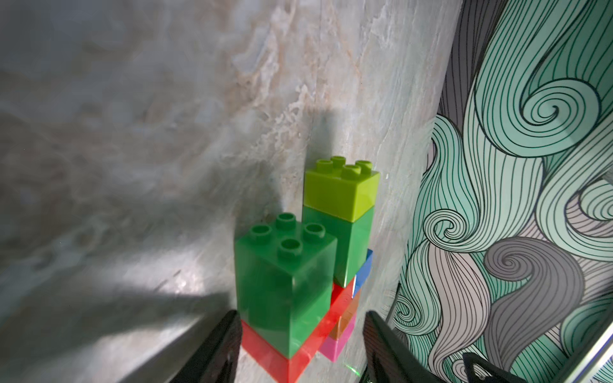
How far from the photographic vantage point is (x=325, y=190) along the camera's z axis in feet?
0.371

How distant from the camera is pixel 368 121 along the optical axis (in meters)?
0.177

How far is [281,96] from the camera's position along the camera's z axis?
0.305 feet

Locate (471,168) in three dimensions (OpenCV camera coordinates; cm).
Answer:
(41.3, -6.3, 52.5)

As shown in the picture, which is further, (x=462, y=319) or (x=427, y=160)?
(x=462, y=319)

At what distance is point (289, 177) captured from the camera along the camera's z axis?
0.110 meters

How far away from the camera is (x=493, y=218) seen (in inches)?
20.93

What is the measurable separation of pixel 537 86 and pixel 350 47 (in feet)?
1.792

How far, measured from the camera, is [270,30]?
0.265 feet

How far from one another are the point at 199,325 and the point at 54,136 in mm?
74

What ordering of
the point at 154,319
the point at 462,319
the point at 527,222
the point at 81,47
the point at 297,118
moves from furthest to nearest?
the point at 462,319 > the point at 527,222 > the point at 297,118 > the point at 154,319 > the point at 81,47

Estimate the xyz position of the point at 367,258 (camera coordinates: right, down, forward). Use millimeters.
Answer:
(46, 42, 152)

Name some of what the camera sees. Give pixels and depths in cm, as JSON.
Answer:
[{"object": "red brick", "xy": [281, 359], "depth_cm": 8.9}, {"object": "dark green brick", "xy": [281, 281], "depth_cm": 7.8}]

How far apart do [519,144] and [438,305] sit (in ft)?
1.584

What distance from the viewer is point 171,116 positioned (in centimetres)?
6.1

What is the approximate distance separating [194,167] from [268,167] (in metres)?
0.034

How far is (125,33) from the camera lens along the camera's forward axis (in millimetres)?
49

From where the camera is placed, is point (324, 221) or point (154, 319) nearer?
point (154, 319)
